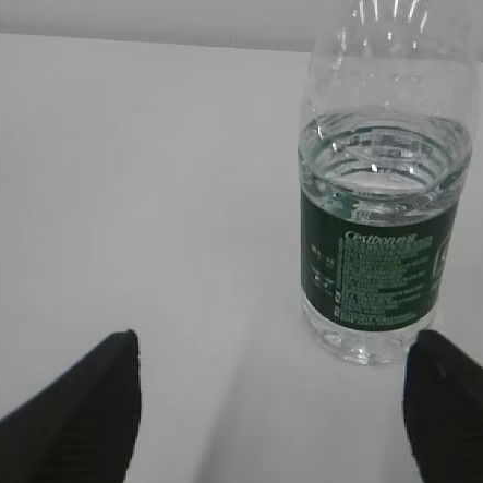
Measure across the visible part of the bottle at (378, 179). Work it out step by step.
Physical size ≈ 5.6 cm
Edges: (299, 174), (464, 185)
Size in pixels = √((464 − 299)² + (185 − 174)²) = 165 px
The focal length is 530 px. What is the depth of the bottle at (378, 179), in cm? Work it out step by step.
Depth = focal length × physical size / size in pixels = 530 × 5.6 / 165 = 18.0 cm
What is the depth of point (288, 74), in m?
0.45
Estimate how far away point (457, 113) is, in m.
0.39
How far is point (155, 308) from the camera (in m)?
0.26
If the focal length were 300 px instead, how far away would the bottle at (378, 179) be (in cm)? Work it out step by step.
Depth = focal length × physical size / size in pixels = 300 × 5.6 / 165 = 10.2 cm
